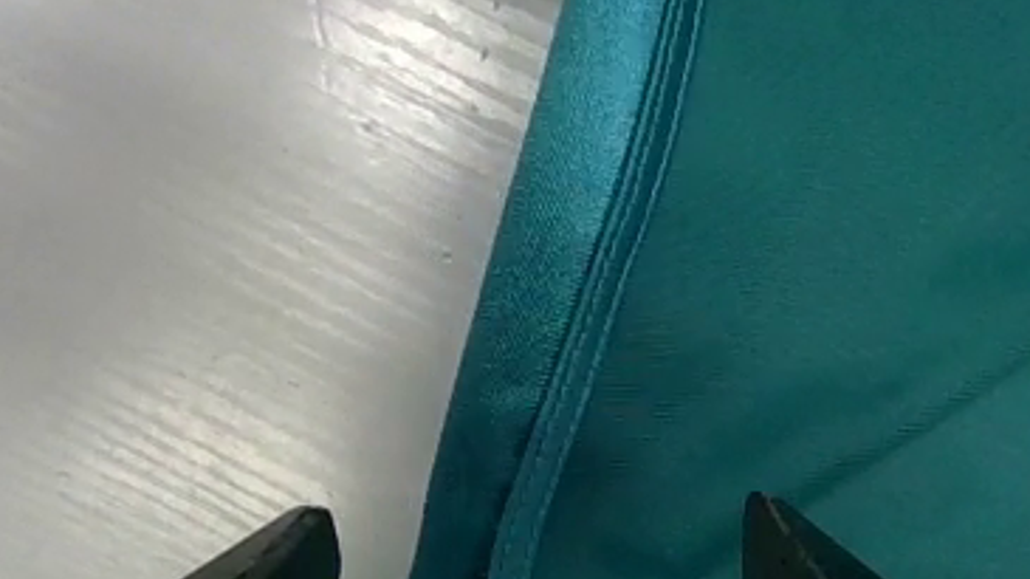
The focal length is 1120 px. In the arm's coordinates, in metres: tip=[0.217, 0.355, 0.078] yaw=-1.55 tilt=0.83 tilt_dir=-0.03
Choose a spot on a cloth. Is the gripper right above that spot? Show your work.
Cloth: at (994, 193)
Spot straight below the gripper: (533, 489)
Gap right in the image ≈ 0.083 m
Gap up in the image ≈ 0.050 m
Image right, in the arm's axes = (cos(yaw), sin(yaw)) = (cos(-1.55), sin(-1.55)) = (0.021, -1.000)
Image up, in the arm's axes = (-sin(yaw), cos(yaw)) = (1.000, 0.021)
Move = gap right × image right + gap up × image up = 0.083 × (0.021, -1.000) + 0.050 × (1.000, 0.021) = (0.052, -0.082) m
Goal = tip + move = (0.217, 0.355) + (0.052, -0.082) = (0.269, 0.273) m
Distance to move = √(0.052² + (-0.082)²) = 0.097 m
Lined up (within 0.02 m)? 0.097 ≥ 0.02, so no
